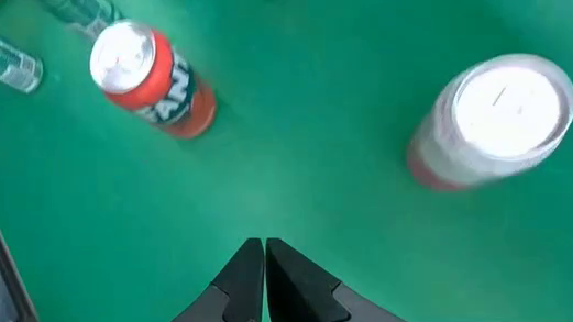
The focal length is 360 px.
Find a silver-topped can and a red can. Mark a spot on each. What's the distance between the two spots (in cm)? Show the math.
Silver-topped can: at (496, 114), depth ≈ 19.3 cm
Red can: at (153, 79), depth ≈ 25.8 cm
Gap in the image plane ≈ 20.6 cm
Depth gap = 25.8 - 19.3 = 6.5 cm
Straight-line distance = sqrt(gap in the image plane^2 + depth gap^2) = sqrt(20.6^2 + 6.5^2) = 21.6 cm
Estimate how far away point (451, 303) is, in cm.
29.3
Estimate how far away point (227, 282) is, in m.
0.07
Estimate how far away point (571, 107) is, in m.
0.18
